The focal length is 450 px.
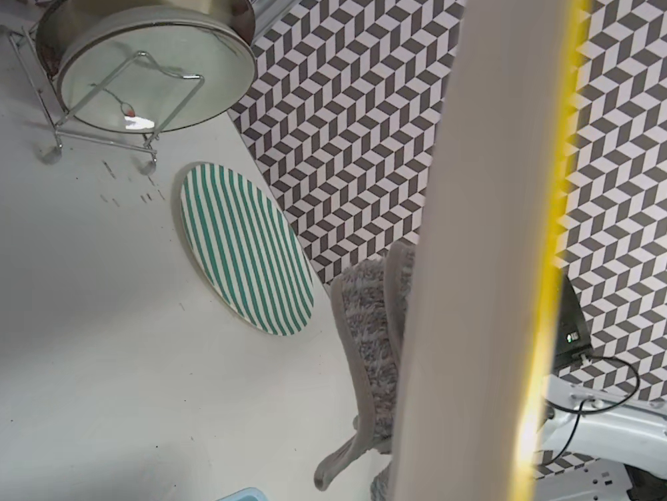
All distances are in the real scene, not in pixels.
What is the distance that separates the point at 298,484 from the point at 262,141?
1.744 ft

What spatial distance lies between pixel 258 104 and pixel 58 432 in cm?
58.5

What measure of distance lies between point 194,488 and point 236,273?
275mm

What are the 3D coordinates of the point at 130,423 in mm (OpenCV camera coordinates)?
(-178, 146, 396)

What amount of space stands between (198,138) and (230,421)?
40.5 centimetres

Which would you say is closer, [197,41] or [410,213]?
[197,41]

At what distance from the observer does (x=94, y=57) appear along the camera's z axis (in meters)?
0.394

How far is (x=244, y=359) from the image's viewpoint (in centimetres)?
55.4

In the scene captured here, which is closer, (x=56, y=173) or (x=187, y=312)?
(x=56, y=173)

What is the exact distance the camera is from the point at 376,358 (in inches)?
8.24

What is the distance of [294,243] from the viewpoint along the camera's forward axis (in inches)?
30.89

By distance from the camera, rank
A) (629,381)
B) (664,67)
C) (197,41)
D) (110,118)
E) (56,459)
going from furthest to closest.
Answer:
(629,381) → (664,67) → (110,118) → (197,41) → (56,459)

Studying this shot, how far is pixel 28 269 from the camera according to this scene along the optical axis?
15.63 inches

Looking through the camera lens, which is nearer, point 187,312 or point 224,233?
point 187,312

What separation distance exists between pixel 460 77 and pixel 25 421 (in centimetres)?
38.4

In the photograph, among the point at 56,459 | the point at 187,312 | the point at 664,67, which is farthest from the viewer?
the point at 664,67

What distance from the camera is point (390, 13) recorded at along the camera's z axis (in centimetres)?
70.7

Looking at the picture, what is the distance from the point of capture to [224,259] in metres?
0.612

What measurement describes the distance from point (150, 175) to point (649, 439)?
60.4 centimetres

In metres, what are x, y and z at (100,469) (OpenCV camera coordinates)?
(-0.186, 0.167, 0.357)

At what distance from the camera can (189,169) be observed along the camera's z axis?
65.3 centimetres

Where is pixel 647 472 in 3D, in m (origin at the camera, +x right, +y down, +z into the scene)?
(0.319, 0.210, 0.410)

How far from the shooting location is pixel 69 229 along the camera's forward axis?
0.448 m
